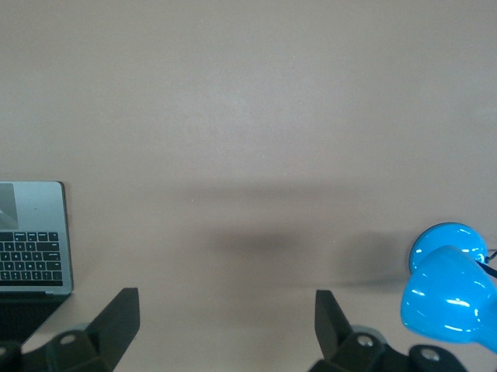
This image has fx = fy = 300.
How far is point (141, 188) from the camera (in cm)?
53.2
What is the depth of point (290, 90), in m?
0.509
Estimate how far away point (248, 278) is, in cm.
55.9
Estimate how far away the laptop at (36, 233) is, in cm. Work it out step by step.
True size ≈ 24.4 cm
Opposite edges: (36, 181), (36, 328)
Apparent size = 328 - 181 = 147 px
Distance = focal length × true size / apparent size = 300 × 24.4 / 147 = 49.8 cm
